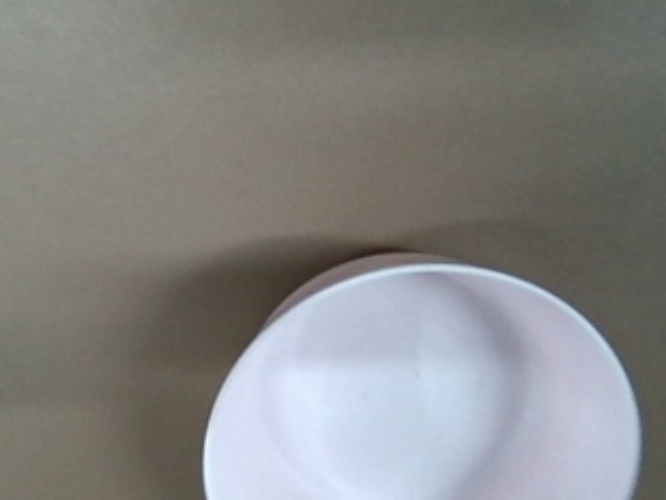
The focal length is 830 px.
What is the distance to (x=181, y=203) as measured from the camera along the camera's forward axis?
0.248 meters

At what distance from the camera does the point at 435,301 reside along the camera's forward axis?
0.265 meters

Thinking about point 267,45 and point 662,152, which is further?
point 662,152

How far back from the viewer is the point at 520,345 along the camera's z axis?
267 mm

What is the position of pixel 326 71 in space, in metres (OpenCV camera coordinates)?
(-0.002, -0.051, 0.241)

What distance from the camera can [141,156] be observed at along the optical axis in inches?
9.54

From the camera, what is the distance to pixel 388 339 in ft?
0.878

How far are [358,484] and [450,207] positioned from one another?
99 mm

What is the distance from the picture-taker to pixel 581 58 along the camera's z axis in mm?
248

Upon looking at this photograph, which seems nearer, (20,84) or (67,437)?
(20,84)

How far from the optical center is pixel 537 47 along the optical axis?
0.246 m

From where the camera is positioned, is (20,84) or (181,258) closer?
(20,84)

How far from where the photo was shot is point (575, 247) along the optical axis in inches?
10.48

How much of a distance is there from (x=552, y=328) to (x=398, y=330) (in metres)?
0.047

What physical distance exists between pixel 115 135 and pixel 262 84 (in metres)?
0.046

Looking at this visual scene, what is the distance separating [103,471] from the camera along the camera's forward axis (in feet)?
0.898

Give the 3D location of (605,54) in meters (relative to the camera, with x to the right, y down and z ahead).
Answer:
(0.077, -0.056, 0.249)

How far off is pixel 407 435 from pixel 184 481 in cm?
7.8

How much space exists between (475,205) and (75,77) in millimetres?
125

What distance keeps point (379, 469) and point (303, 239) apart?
85mm

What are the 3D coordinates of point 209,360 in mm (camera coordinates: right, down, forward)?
(-41, 36, 266)
